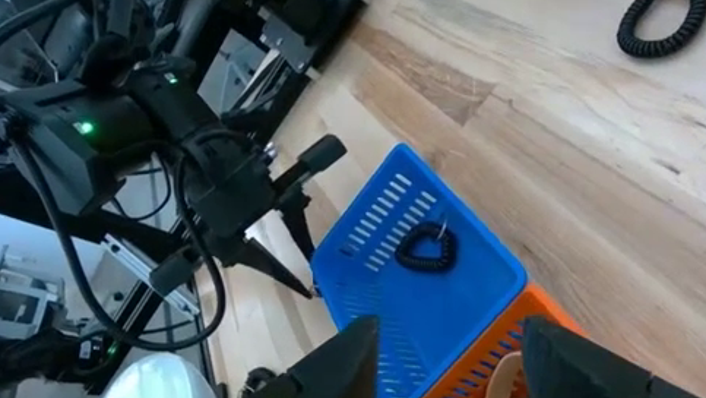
hand lateral shift for the orange basket at x=459, y=387 (mm; use signs: + is right) ... +16
the blue basket at x=437, y=309 forward distance from tips along the tool axis (mm) ... 199
distance camera to the orange basket at x=459, y=387 (mm) ... 247
